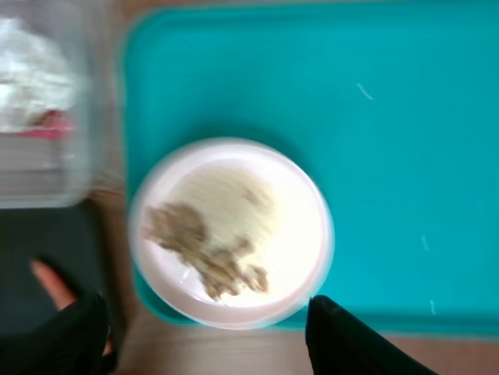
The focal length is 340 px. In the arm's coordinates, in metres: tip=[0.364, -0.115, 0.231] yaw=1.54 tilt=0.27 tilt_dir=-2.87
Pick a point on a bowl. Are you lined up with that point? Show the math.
Bowl: at (215, 168)
Where the gripper would land: (228, 176)
Error right in the picture: about -0.012 m
Error up in the picture: about 0.007 m
Picture right, in the arm's axes = (cos(yaw), sin(yaw)) = (cos(1.54), sin(1.54)) = (0.031, 1.000)
Picture up, in the arm's axes = (-sin(yaw), cos(yaw)) = (-1.000, 0.031)
Move = error right * picture right + error up * picture up = -0.012 * (0.031, 1.000) + 0.007 * (-1.000, 0.031) = (-0.007, -0.012) m
Goal = tip + move = (0.364, -0.115) + (-0.007, -0.012) = (0.357, -0.127) m
Length of the move = sqrt((-0.007)^2 + (-0.012)^2) = 0.014 m
Lined up (within 0.02 m)? 0.014 < 0.02, so yes
